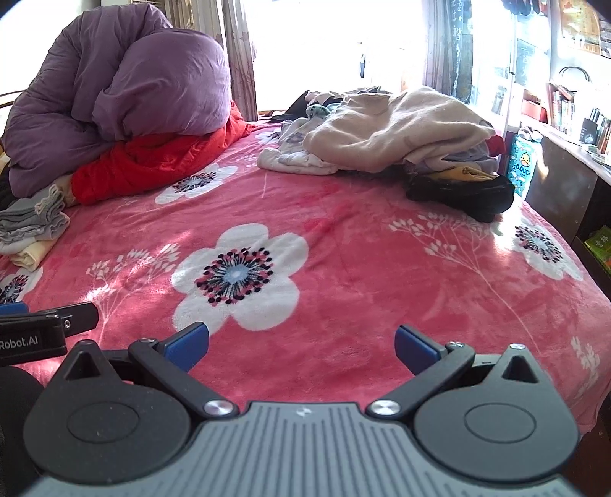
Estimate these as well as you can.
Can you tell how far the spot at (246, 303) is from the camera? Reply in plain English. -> The spot at (246, 303) sits 38 centimetres from the camera.
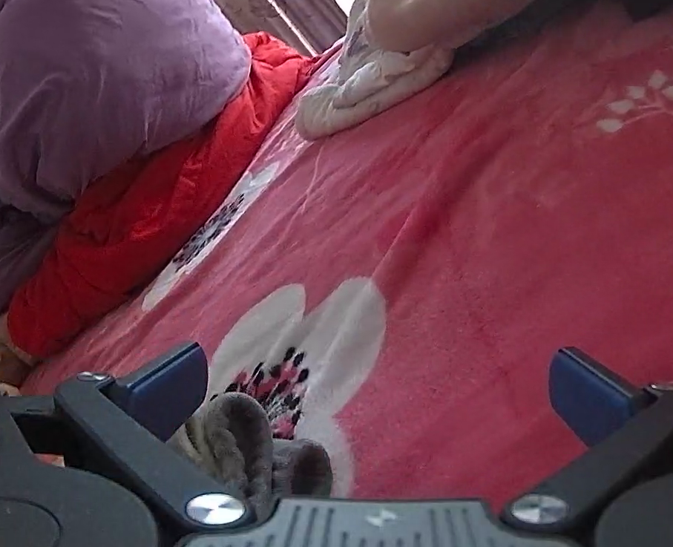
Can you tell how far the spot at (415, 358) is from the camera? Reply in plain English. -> The spot at (415, 358) sits 26 centimetres from the camera.
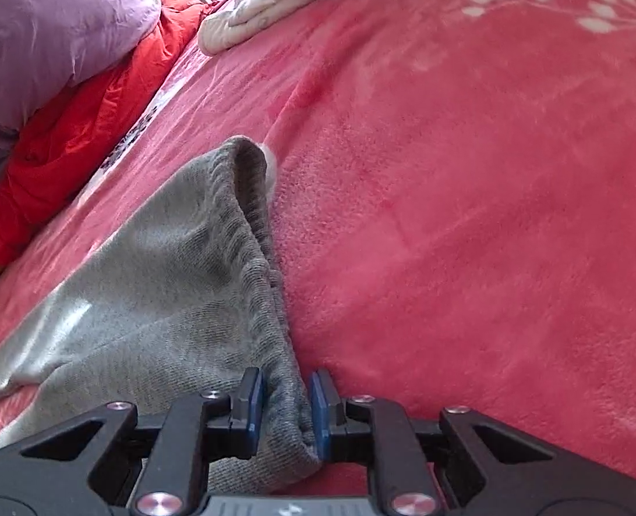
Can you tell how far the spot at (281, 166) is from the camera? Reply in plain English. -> The spot at (281, 166) sits 25 centimetres from the camera.
